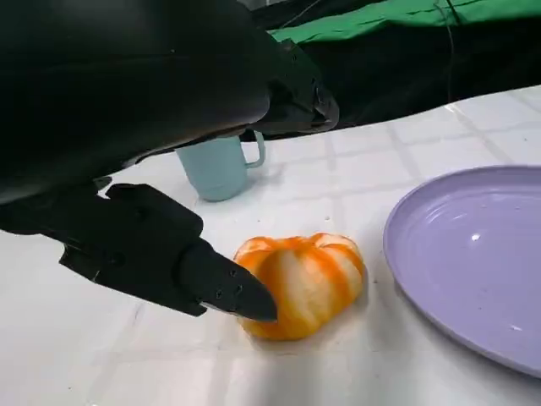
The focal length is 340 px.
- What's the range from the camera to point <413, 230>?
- about 0.275 metres
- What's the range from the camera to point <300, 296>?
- about 0.214 metres
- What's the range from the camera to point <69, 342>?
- about 0.274 metres
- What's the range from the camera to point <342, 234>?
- about 0.312 metres
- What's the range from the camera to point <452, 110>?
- about 0.484 metres
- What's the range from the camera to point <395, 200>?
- about 0.336 metres
